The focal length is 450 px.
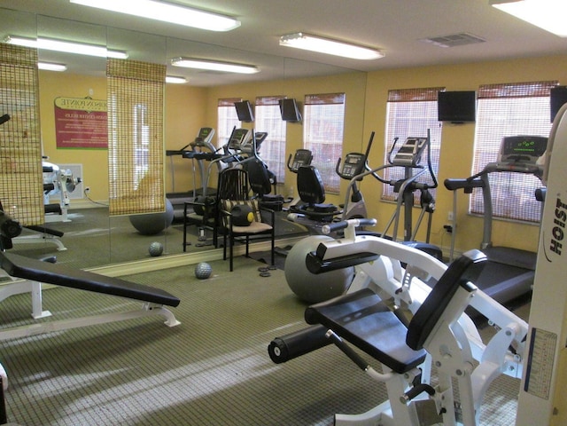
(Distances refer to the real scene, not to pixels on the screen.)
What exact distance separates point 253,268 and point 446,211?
8.04ft

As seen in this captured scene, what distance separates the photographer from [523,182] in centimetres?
476

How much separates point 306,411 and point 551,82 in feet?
13.4

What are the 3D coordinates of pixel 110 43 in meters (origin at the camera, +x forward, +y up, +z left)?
(3.98, 1.51, 1.54)

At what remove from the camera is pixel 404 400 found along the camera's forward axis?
1.80 metres

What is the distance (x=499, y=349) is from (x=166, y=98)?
3.75m

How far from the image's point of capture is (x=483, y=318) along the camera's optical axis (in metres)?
3.45

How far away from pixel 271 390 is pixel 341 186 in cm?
383

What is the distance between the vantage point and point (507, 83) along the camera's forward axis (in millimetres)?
4773

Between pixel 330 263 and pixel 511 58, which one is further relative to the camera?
pixel 511 58

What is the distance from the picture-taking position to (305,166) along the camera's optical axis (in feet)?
16.7

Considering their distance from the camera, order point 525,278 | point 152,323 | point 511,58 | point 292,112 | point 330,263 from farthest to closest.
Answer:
point 292,112 > point 511,58 > point 525,278 > point 152,323 > point 330,263

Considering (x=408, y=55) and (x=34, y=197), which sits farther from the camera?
(x=408, y=55)

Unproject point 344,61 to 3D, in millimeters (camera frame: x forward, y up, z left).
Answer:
(5344, 1808, -726)

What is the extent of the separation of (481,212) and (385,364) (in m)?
3.84

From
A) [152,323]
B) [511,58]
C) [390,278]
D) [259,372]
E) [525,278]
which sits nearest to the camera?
[390,278]

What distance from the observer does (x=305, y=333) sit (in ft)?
7.11

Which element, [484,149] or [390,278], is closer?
[390,278]

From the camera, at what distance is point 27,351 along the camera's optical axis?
2.80 metres

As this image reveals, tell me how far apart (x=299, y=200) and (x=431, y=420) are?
373cm

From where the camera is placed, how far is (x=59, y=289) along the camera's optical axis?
394cm

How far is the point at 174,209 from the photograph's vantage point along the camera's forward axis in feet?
16.2

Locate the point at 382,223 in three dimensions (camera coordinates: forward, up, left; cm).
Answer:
(603, -14, -133)
